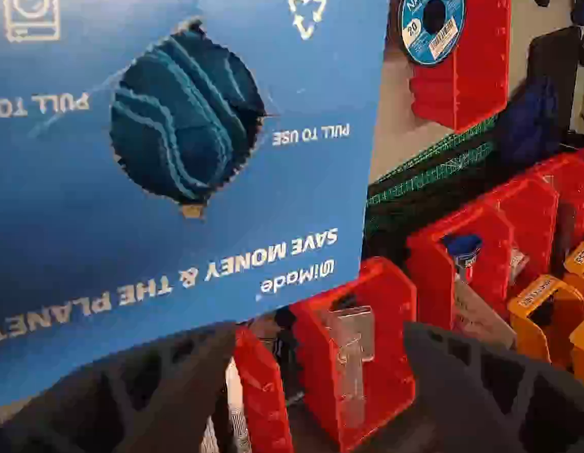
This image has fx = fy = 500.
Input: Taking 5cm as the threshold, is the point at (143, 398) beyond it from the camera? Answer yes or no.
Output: yes
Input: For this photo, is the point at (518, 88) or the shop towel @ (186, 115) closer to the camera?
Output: shop towel @ (186, 115)
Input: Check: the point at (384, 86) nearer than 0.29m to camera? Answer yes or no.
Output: no
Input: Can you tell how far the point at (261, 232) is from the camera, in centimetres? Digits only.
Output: 20.2
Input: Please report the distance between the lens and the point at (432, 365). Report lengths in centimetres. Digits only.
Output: 10.1
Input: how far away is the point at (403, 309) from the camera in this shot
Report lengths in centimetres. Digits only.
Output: 46.1
